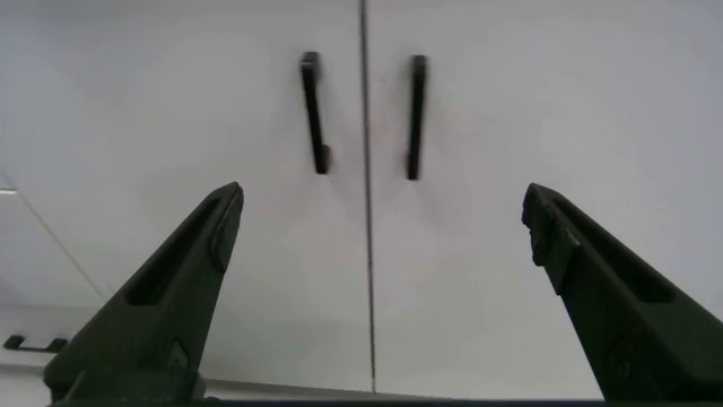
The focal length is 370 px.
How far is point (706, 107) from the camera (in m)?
0.282
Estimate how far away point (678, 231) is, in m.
0.361
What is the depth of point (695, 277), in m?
0.398
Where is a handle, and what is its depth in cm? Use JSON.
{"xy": [310, 61], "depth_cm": 27.0}
